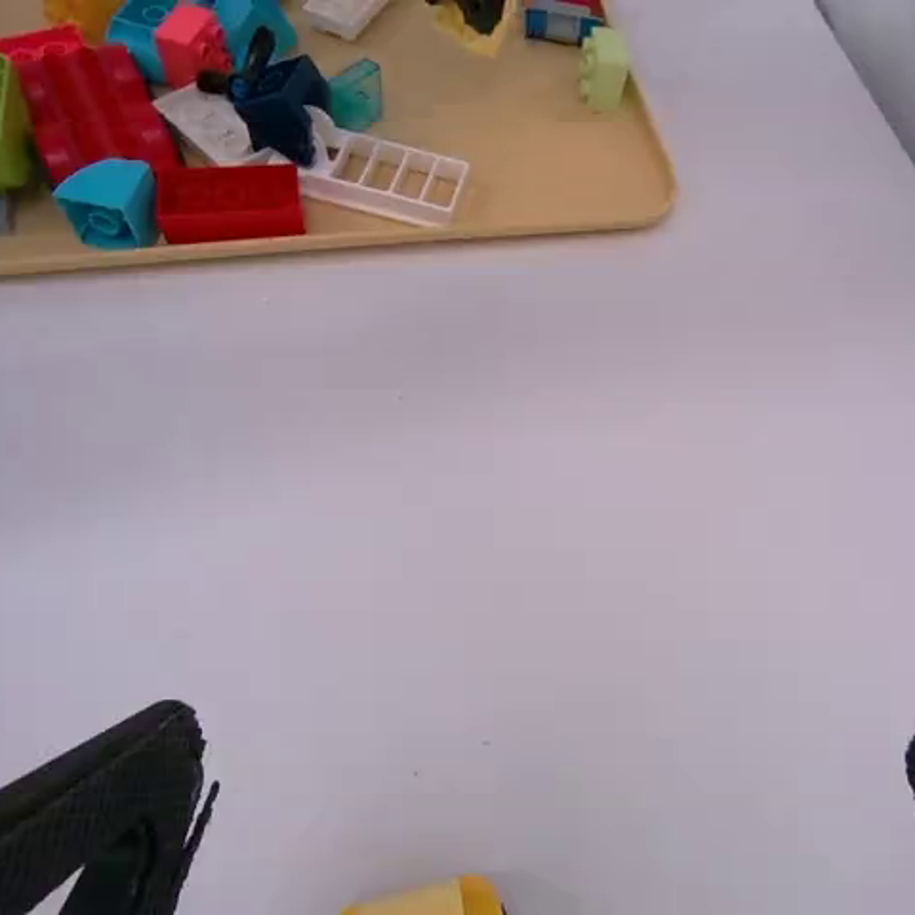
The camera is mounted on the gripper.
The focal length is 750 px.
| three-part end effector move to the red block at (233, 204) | left by 0.154 m, up by 0.031 m and forward by 0.297 m |
